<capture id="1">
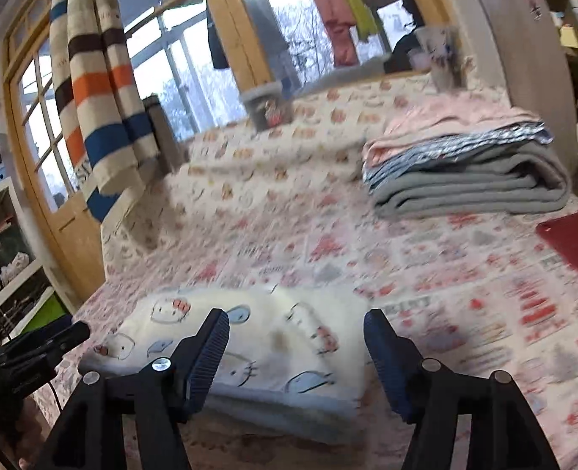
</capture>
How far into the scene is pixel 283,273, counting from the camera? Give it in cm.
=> 29.4 centimeters.
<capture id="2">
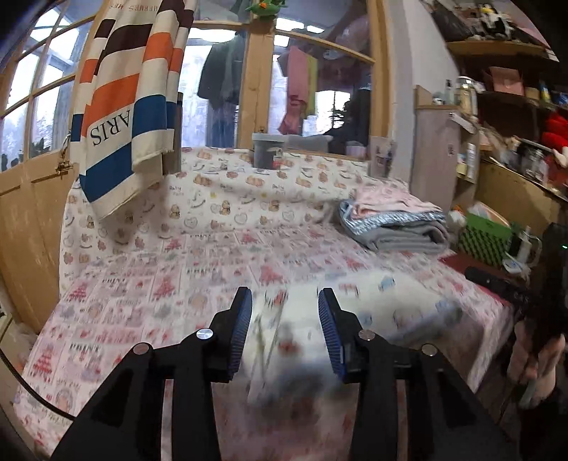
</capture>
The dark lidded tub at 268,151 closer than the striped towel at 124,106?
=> No.
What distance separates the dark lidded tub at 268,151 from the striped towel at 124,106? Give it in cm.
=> 38.9 centimeters.
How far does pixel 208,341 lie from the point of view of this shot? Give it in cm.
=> 7.0 centimeters.
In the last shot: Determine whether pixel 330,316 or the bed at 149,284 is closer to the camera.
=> Pixel 330,316.
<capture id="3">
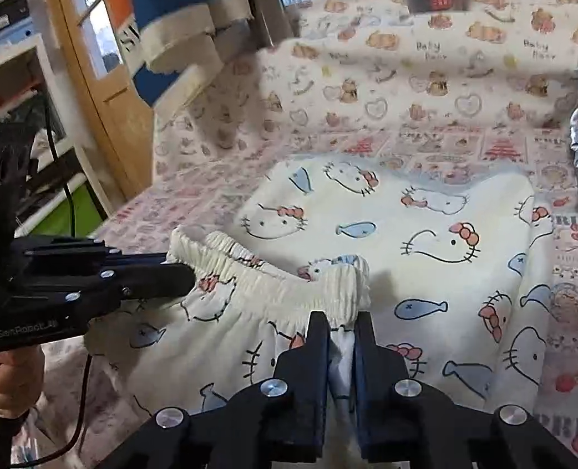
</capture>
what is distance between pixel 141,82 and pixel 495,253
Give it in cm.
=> 55.0 centimeters.
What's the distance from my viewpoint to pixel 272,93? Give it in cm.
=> 52.2 centimeters.
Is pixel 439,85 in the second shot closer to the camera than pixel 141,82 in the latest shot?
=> No.
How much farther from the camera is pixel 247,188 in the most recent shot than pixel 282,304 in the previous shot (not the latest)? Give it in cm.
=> 12.3 centimeters.
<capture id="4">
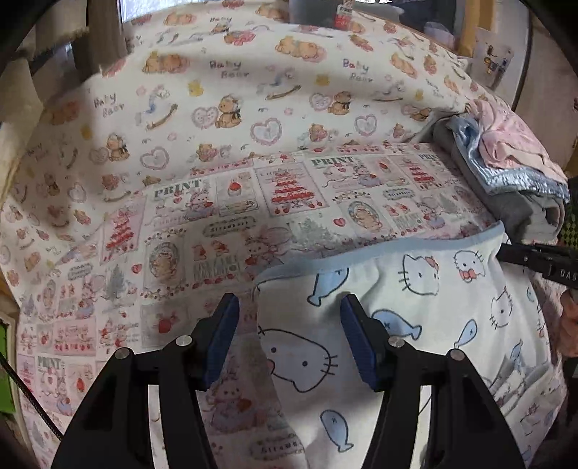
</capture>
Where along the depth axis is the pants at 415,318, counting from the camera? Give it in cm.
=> 10.7 centimeters.
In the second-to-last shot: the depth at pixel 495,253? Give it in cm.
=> 18.1 centimeters.
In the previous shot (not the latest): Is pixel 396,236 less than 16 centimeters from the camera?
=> No.
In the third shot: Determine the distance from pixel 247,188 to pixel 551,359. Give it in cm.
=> 35.6 centimeters.
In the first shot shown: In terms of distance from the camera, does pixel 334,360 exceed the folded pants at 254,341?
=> No.
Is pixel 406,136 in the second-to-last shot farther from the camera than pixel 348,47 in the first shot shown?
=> No.
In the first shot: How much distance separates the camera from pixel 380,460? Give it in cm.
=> 9.6 centimeters.
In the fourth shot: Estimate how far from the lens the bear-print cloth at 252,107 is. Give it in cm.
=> 20.5 centimeters.
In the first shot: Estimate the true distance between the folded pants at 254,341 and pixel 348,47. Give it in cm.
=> 110.5 centimeters.
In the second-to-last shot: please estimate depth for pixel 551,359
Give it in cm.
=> 12.7 centimeters.
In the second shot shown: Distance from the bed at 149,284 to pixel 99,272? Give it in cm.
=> 13.4 centimeters.
